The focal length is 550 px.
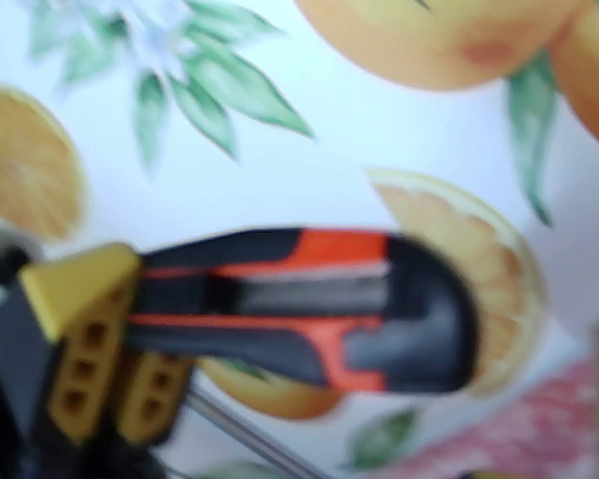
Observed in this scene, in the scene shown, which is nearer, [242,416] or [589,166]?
[589,166]

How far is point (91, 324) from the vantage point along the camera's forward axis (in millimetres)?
161

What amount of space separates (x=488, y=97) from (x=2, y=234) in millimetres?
447

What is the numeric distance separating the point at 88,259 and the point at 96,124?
0.578m

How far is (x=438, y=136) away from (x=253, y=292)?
0.437 m

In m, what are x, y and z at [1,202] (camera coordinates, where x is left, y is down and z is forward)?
(0.518, -0.068, 0.844)

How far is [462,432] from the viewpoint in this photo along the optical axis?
0.717 metres

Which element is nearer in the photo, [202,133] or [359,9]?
[359,9]

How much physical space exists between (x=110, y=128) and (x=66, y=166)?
4.67 inches

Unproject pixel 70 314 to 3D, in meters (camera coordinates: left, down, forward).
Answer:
(0.067, 0.022, 0.148)

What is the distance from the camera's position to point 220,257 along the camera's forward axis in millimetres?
154

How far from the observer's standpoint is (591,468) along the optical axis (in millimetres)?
449

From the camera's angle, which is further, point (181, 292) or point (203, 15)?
point (203, 15)

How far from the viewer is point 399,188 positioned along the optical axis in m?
0.591

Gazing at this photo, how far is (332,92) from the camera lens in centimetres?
55.4

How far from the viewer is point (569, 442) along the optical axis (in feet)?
1.671

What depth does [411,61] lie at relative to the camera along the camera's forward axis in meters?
0.506

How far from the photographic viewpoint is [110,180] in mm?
728

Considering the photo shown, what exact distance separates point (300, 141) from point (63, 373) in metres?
0.480

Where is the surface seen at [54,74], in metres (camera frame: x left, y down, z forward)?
(0.325, -0.228, 0.655)

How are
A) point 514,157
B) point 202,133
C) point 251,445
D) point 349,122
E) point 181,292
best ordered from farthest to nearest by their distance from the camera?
point 251,445 → point 202,133 → point 349,122 → point 514,157 → point 181,292

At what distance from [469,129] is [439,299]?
0.450 meters

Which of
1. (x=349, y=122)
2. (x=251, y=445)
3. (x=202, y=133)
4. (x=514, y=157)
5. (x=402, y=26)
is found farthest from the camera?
(x=251, y=445)
